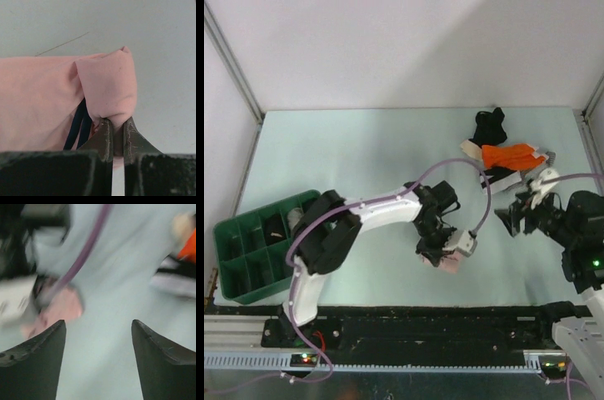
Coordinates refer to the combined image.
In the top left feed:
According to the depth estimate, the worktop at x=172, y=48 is 5.7 in from the camera.
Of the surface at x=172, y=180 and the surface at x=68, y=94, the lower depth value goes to the surface at x=172, y=180.
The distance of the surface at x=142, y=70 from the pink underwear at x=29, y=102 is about 3.6 in.
